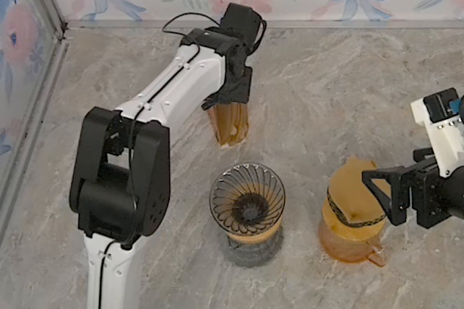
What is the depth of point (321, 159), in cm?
102.6
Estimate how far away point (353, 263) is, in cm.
89.3
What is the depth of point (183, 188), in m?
0.979
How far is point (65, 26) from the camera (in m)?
1.274
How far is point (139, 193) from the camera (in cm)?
56.4
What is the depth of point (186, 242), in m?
0.915
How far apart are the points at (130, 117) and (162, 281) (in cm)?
40.9
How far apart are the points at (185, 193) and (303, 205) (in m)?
0.215
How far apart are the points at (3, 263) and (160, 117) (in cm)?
51.4
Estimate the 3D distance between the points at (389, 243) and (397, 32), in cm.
51.6
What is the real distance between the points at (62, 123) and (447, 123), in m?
0.786
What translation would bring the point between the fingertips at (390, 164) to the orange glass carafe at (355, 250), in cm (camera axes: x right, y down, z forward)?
-1.9, 17.6, 20.5
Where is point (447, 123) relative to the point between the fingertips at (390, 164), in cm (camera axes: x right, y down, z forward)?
4.0, -6.1, -11.0
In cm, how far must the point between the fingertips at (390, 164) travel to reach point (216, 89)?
25.0
